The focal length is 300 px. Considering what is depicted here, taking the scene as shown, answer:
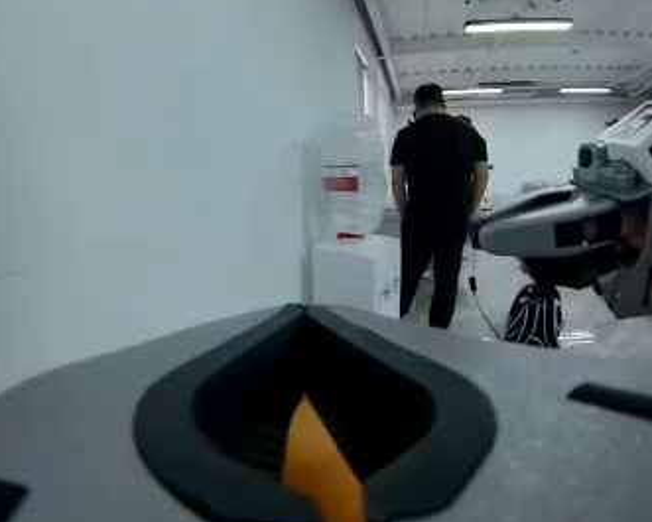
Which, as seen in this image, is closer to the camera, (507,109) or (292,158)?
(292,158)

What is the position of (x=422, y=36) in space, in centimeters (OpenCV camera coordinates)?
(152.1, -315.0, 338.5)

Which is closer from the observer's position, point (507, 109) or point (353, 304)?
point (353, 304)

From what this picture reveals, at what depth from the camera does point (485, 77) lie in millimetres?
4201

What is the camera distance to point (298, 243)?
1.341 meters

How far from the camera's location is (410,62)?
4.070 m

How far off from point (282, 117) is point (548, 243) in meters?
1.083

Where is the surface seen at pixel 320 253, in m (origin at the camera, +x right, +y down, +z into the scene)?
(-0.025, -0.033, 1.309)

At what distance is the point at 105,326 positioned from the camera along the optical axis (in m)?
0.488

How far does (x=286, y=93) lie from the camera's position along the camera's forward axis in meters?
1.071

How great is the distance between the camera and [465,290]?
2.905 m

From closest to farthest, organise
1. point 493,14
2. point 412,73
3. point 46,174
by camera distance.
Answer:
point 46,174 → point 493,14 → point 412,73

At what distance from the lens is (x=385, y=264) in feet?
4.149

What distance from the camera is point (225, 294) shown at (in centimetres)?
85.0

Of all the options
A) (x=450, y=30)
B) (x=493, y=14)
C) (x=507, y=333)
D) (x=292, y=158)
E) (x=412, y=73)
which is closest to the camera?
(x=292, y=158)

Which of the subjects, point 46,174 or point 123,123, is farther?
point 123,123

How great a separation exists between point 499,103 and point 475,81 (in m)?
0.765

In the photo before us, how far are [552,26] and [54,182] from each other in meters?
4.226

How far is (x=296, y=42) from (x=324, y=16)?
0.613 meters

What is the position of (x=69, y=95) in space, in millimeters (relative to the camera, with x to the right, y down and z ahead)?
(-418, -236, 323)

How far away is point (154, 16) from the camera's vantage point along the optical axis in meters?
0.416

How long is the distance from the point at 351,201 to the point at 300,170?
0.949ft

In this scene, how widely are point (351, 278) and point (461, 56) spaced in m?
4.550
